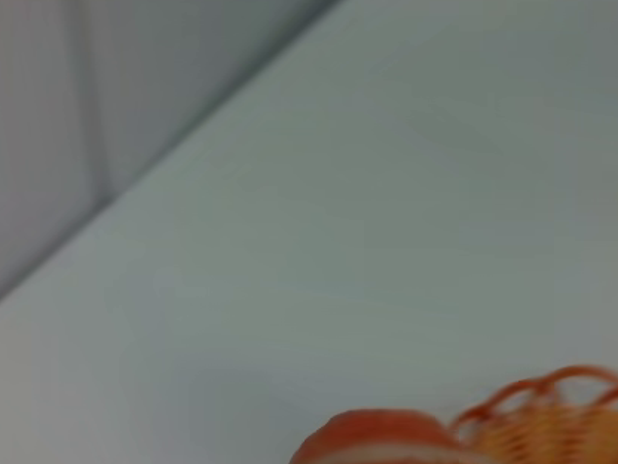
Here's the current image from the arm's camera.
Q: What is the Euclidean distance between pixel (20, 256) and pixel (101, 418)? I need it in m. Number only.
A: 0.105
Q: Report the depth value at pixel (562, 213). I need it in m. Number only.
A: 0.492
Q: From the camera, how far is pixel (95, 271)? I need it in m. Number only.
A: 0.461
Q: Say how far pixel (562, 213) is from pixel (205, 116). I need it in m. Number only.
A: 0.224
